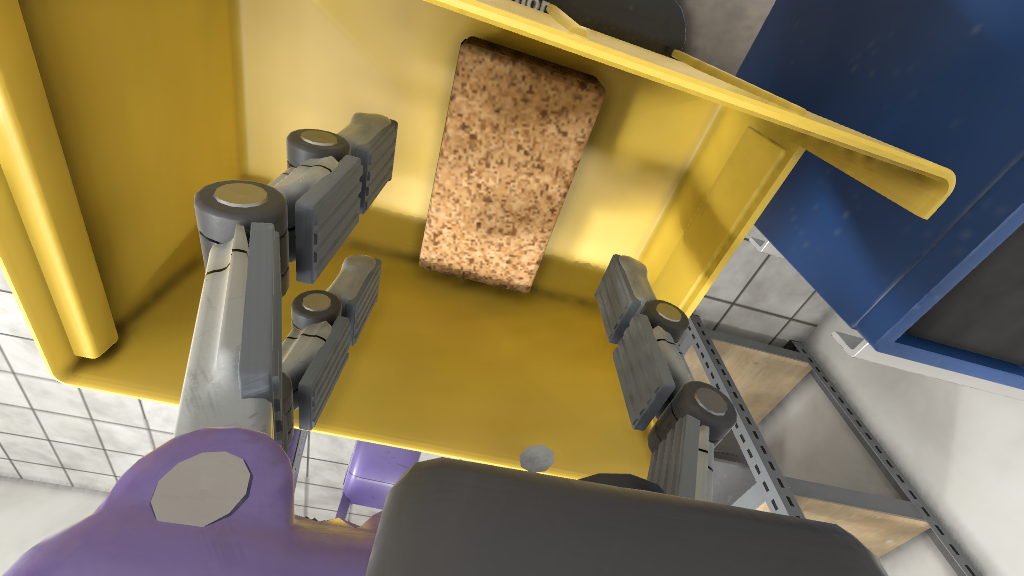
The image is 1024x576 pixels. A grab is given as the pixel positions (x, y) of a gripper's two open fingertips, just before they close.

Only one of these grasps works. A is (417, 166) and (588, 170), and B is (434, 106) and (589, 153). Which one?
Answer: B

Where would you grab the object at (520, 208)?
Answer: [[425, 99], [592, 169]]

